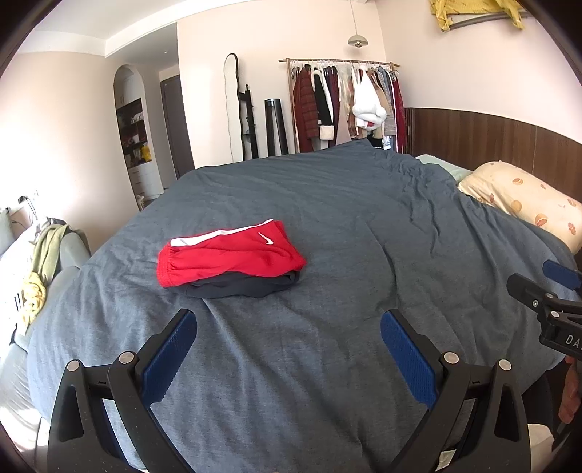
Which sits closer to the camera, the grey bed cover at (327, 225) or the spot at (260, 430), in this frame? the spot at (260, 430)
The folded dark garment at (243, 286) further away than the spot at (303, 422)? yes
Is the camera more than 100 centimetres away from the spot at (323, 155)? yes
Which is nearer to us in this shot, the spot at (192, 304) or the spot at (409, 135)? the spot at (192, 304)
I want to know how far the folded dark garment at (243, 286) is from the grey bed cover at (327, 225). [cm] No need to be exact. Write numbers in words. thirty-three centimetres
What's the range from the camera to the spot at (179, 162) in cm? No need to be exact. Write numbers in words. three hundred forty-six centimetres
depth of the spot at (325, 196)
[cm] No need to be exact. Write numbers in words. eighty-three centimetres
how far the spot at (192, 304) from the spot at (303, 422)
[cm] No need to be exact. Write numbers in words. thirty centimetres
